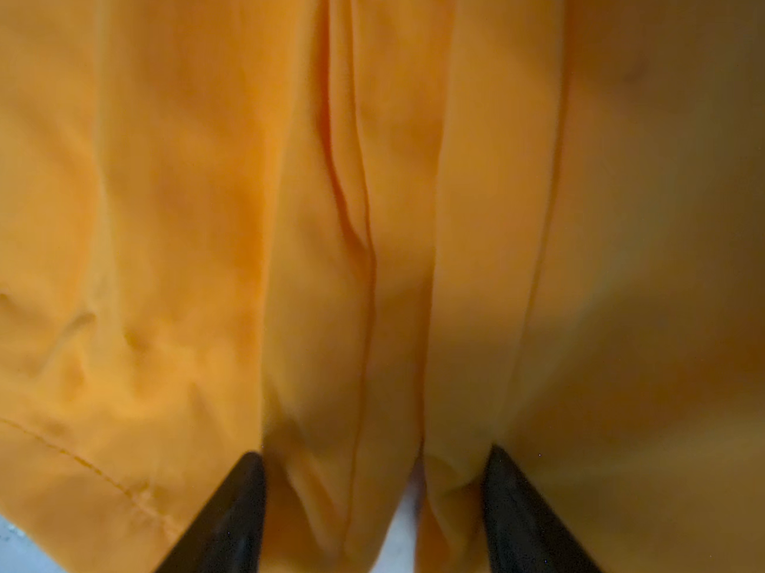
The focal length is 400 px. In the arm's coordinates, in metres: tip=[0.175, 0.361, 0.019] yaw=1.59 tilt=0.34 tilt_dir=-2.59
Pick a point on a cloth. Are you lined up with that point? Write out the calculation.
Cloth: at (354, 174)
Where the gripper would land: (360, 466)
Error right in the image ≈ -0.001 m
Error up in the image ≈ 0.064 m
Image right, in the arm's axes = (cos(yaw), sin(yaw)) = (cos(1.59), sin(1.59)) = (-0.019, 1.000)
Image up, in the arm's axes = (-sin(yaw), cos(yaw)) = (-1.000, -0.019)
Move = error right × image right + error up × image up = -0.001 × (-0.019, 1.000) + 0.064 × (-1.000, -0.019) = (-0.064, -0.002) m
Target = tip + move = (0.175, 0.361) + (-0.064, -0.002) = (0.111, 0.359) m
Distance to move = √((-0.064)² + (-0.002)²) = 0.064 m
Lined up (within 0.02 m)? 0.064 ≥ 0.02, so no
